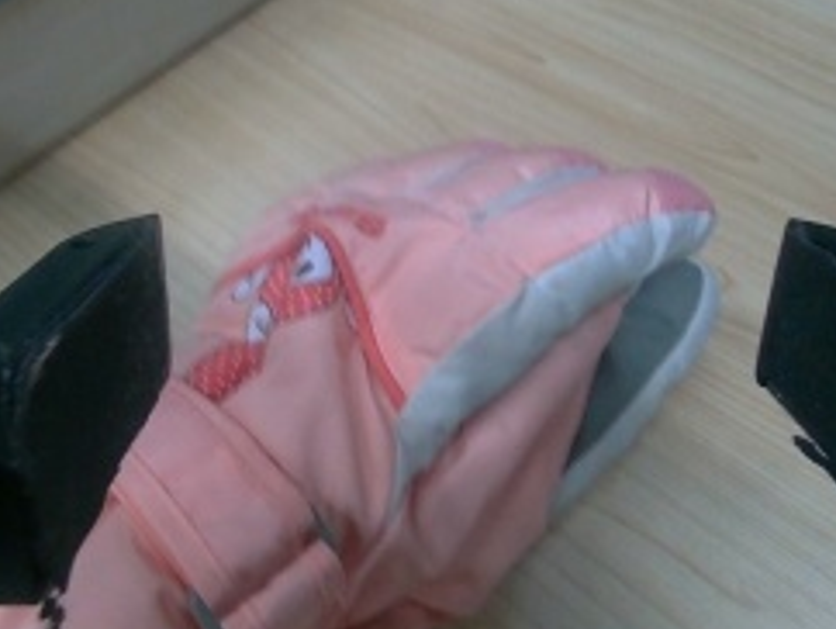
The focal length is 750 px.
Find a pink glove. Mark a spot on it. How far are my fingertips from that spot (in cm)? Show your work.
Where the fingertips would meet: pixel (448, 267), depth ≈ 11.2 cm
Pink glove: pixel (378, 433), depth ≈ 14.7 cm
Ahead = object depth - fingertip depth = 14.7 - 11.2 = 3.5 cm
Right of the fingertips ≈ -1.1 cm
Down from the fingertips ≈ 3.4 cm
Straight-line distance = √(ahead² + right² + down²) = √(3.5² + (-1.1)² + 3.4²) = 5.0 cm
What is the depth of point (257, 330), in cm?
16.3
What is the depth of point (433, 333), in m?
0.152
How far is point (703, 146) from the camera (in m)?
0.304
